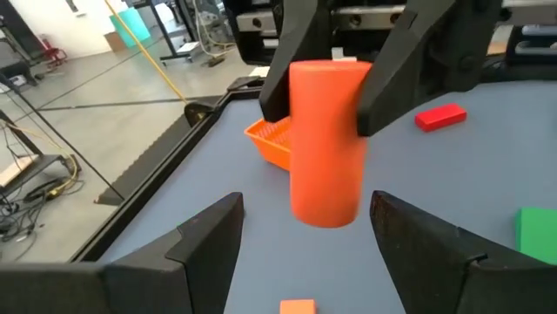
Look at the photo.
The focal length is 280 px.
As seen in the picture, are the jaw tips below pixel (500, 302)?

No

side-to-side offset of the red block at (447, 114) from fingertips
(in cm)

22 cm right

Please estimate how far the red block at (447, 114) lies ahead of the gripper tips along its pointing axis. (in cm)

Approx. 29 cm

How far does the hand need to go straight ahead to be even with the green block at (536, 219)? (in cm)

Approx. 11 cm

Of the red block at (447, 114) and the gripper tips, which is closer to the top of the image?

The red block at (447, 114)

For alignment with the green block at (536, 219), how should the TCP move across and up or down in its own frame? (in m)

0.21 m right and 0.07 m down

